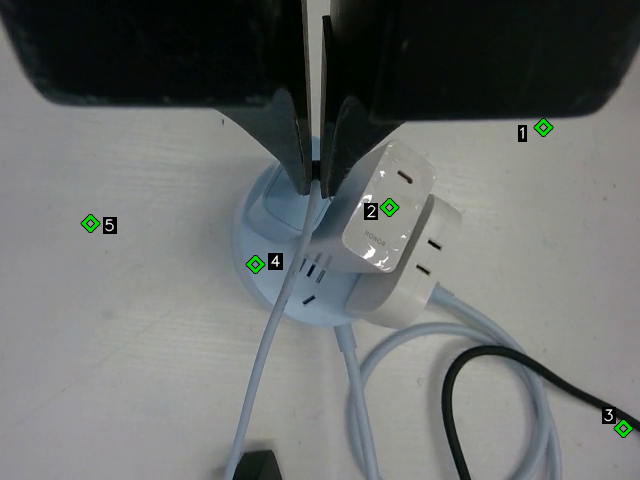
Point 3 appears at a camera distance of 0.29 m.
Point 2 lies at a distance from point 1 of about 0.23 m.
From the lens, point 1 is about 0.32 m away.
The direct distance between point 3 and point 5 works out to 0.40 m.
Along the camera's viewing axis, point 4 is 0.20 m out.
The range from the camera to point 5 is 0.25 m.
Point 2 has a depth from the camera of 0.16 m.
